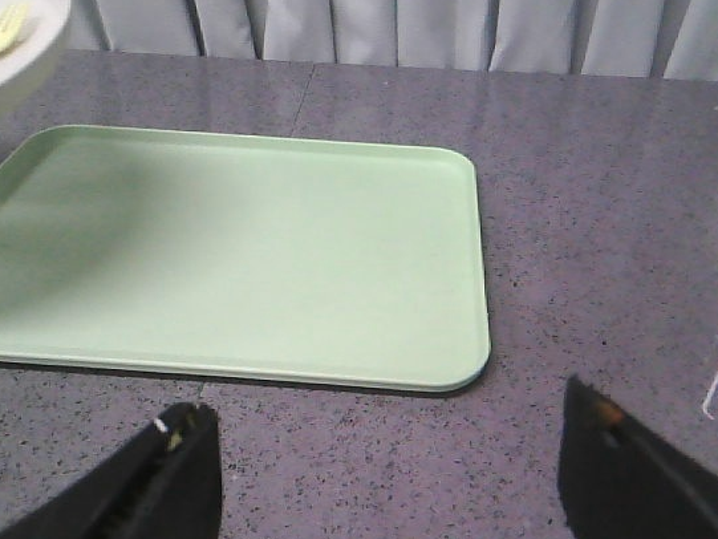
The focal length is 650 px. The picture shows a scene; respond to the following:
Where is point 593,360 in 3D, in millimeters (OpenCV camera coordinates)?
(140, 54, 388)

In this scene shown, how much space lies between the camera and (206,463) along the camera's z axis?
0.109 m

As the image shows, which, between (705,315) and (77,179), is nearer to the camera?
(705,315)

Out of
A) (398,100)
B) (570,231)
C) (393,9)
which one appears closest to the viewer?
(570,231)

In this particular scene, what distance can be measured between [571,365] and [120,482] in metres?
0.339

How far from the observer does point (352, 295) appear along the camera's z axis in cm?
42.8

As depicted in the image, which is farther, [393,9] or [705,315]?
[393,9]

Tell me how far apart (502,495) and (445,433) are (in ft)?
0.142

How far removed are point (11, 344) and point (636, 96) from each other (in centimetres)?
60.3

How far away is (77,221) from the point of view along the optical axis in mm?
484

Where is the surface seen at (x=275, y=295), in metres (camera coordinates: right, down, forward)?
(-0.054, 0.017, 0.427)

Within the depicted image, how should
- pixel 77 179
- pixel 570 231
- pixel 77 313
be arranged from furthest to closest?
pixel 77 179
pixel 570 231
pixel 77 313

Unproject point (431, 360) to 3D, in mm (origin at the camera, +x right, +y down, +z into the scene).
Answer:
(43, 54, 386)

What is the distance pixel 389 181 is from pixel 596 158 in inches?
7.43

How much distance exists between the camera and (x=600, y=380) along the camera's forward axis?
1.235ft

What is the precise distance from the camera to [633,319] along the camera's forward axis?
0.416 meters

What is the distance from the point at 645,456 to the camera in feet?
0.286

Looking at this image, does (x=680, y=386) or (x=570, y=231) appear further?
(x=570, y=231)

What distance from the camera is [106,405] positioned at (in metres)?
0.362

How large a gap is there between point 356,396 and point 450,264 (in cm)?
13.1

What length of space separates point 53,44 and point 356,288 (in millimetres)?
229

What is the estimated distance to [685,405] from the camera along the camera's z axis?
363 mm

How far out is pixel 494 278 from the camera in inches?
17.53
